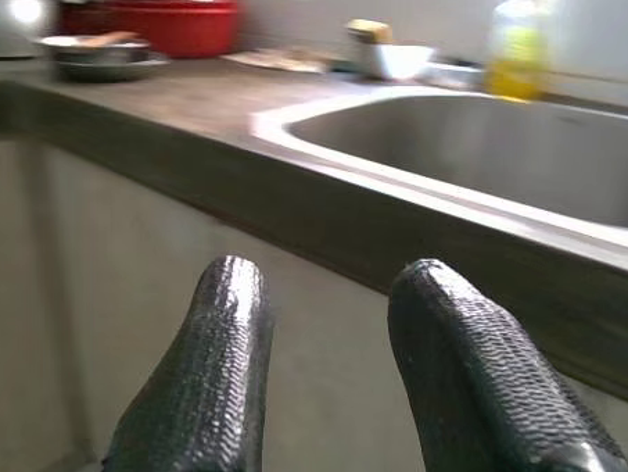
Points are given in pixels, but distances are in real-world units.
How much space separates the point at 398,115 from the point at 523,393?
2.508 feet

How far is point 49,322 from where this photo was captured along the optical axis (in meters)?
0.962

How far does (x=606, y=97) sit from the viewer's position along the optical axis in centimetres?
80.2

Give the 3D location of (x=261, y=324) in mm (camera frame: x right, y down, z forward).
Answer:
(-8, 13, 84)

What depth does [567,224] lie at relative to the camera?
1.228ft

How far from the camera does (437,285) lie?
0.296ft

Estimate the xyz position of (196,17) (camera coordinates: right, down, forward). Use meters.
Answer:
(-0.215, -0.397, 1.007)

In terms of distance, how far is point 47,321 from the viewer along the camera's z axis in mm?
960

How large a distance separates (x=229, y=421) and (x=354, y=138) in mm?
699

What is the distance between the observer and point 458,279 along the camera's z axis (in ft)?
0.303

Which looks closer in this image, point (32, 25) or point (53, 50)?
point (53, 50)

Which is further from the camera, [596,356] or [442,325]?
[596,356]

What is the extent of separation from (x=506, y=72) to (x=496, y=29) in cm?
10.1

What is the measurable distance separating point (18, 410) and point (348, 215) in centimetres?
83.9

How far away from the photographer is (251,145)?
511mm

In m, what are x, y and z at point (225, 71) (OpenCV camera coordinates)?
(-0.149, -0.275, 0.932)

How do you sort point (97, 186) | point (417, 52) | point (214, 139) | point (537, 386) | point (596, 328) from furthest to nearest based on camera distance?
1. point (417, 52)
2. point (97, 186)
3. point (214, 139)
4. point (596, 328)
5. point (537, 386)

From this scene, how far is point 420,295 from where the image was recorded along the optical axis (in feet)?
0.300

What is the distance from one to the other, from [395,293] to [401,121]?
73.3 centimetres

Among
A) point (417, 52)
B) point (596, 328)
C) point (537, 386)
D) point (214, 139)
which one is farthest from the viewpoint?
point (417, 52)

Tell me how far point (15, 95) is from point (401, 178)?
622 mm

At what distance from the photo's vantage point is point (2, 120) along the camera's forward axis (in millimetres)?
810

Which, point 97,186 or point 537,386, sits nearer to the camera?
point 537,386
